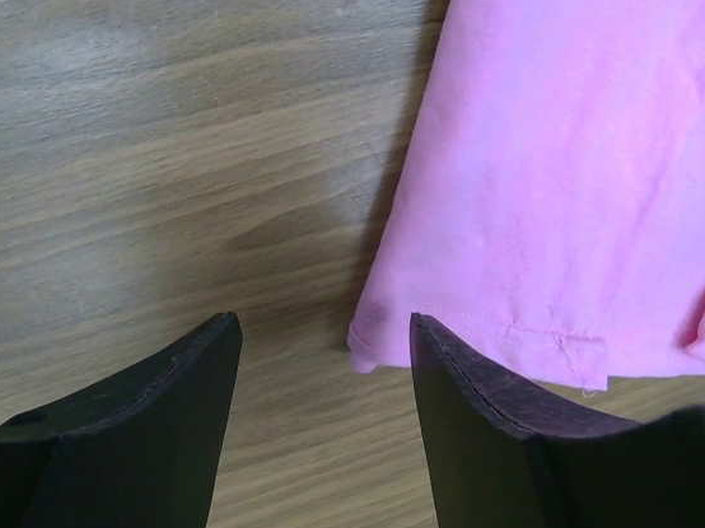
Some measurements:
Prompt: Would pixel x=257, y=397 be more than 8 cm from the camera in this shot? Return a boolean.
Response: True

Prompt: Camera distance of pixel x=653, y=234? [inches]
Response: That's 7.5 in.

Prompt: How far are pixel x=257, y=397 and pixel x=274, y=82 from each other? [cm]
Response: About 10.7 cm.

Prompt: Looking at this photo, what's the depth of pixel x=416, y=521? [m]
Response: Maybe 0.222 m.

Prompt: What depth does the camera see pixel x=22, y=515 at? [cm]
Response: 5.4 cm, roughly.

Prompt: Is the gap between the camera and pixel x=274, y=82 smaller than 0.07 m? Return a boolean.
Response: False

